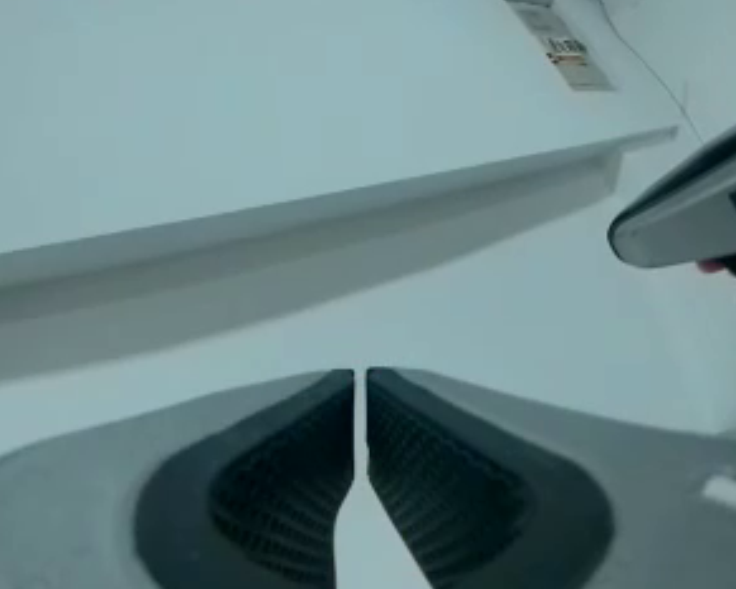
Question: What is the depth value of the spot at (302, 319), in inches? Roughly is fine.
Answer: It's 28 in away.

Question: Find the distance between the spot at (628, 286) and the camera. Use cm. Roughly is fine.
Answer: 108 cm or so.

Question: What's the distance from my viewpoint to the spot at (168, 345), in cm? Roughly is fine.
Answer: Somewhere near 61 cm.

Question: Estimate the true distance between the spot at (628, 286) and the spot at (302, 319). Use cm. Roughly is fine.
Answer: About 100 cm.

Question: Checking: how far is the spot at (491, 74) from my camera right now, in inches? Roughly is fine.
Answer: Around 34 in.

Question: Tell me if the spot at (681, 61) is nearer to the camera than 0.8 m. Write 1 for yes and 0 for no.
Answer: 0

